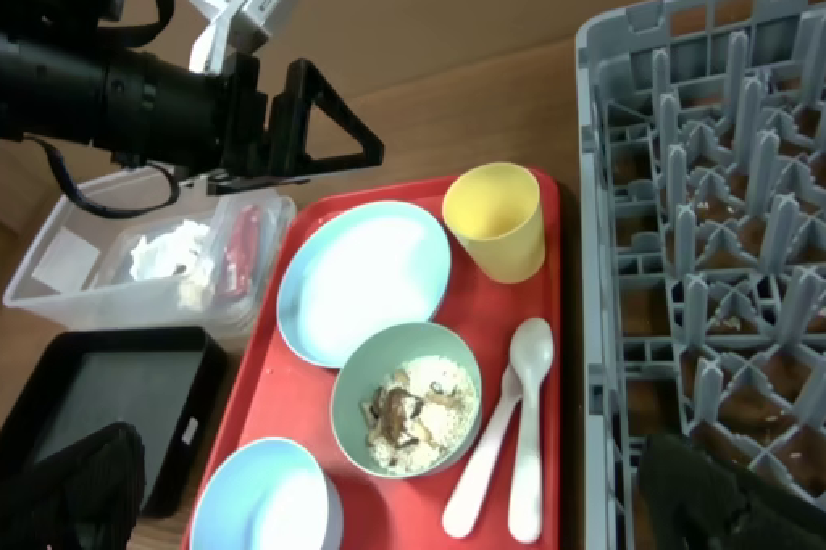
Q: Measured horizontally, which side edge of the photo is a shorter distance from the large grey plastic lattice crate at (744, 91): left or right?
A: right
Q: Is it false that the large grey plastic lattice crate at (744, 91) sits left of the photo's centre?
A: yes
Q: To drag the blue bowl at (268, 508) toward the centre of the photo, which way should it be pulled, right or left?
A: right
